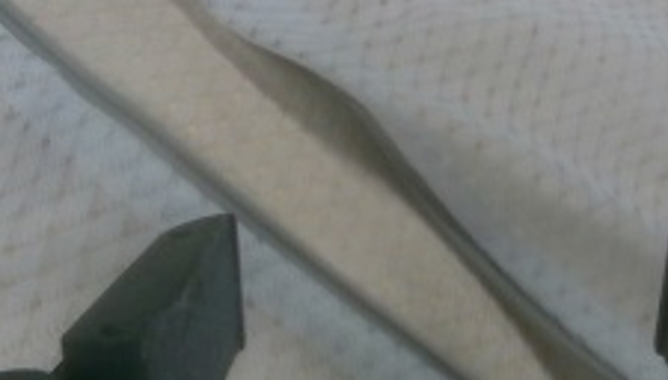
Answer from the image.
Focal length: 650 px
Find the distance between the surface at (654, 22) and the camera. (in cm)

18.4 cm

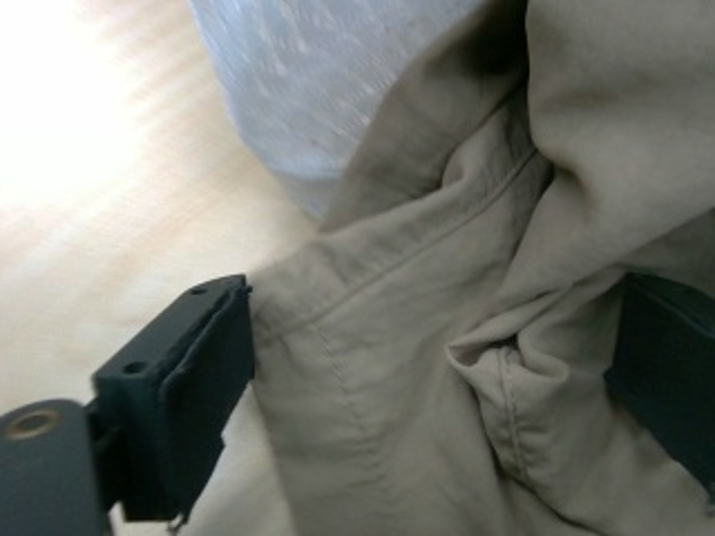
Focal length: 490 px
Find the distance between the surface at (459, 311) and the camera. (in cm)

9.2 cm

